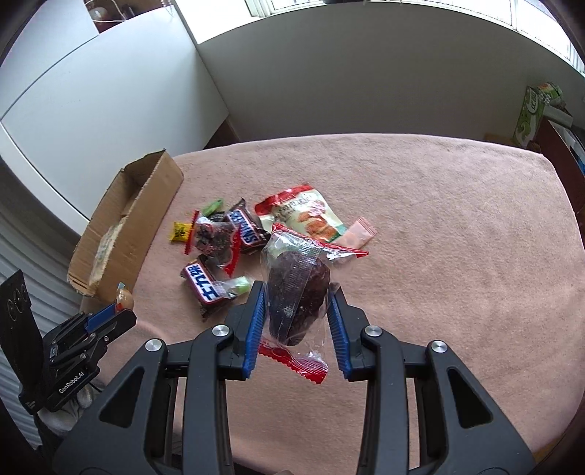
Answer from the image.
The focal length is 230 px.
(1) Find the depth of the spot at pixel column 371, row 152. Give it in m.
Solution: Looks like 0.263 m.
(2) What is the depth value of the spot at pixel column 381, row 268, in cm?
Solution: Roughly 18.7 cm from the viewpoint.
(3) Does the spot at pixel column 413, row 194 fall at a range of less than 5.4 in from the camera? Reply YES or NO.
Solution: NO
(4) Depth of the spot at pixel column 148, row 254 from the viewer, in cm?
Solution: 27.9 cm.
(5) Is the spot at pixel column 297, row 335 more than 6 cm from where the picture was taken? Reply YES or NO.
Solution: YES
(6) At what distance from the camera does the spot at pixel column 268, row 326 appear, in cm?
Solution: The camera is 9.9 cm from the spot at pixel column 268, row 326.
